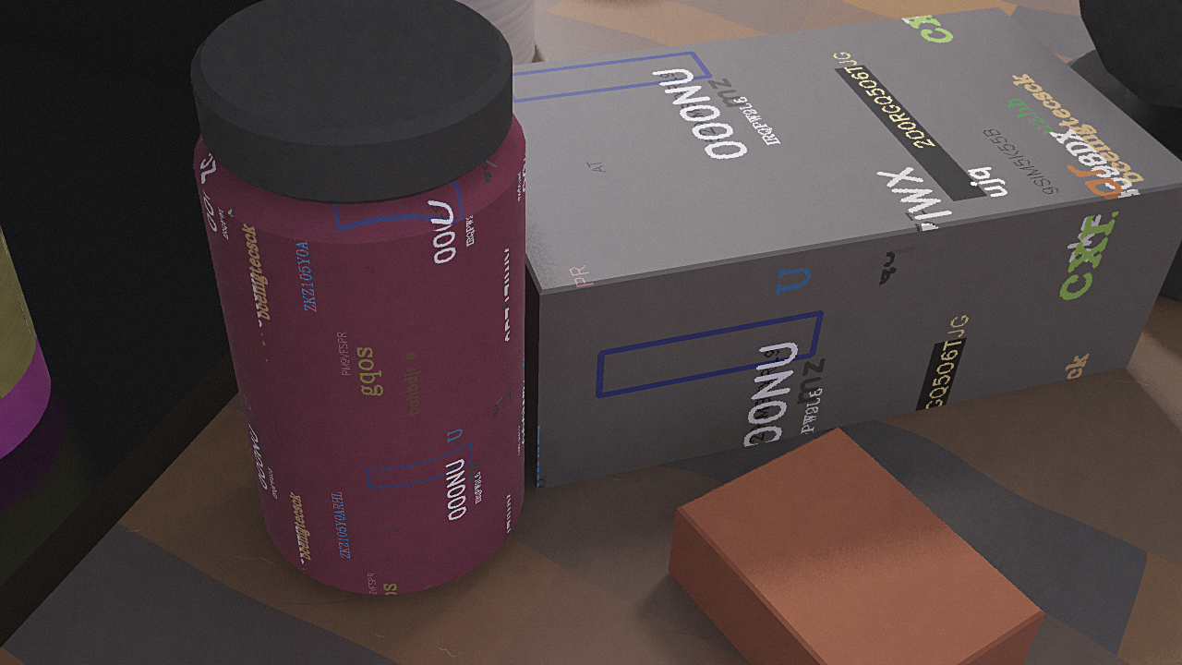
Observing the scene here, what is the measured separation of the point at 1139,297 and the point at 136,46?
31.9 cm

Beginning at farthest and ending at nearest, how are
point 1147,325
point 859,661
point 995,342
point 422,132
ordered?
point 1147,325 > point 995,342 > point 859,661 > point 422,132

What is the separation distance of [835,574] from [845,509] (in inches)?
0.74

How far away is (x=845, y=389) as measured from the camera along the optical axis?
0.320m

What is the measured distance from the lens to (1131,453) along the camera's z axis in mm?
327

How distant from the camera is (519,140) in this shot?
0.238 meters

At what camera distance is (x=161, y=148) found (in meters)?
0.391

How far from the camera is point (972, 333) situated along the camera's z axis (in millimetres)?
321

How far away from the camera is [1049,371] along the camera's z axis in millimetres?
342

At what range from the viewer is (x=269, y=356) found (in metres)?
0.237

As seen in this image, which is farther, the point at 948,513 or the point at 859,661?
the point at 948,513

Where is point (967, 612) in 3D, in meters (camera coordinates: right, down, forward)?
(0.077, 0.057, 0.257)

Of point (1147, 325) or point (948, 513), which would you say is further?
point (1147, 325)

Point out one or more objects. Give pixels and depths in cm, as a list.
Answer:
- box [822, 235]: 28.7 cm

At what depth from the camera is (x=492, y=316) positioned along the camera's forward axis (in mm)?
241

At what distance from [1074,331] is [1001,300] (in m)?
0.031

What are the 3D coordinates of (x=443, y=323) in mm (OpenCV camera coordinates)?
(-27, -2, 232)

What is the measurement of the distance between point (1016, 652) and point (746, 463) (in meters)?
0.082
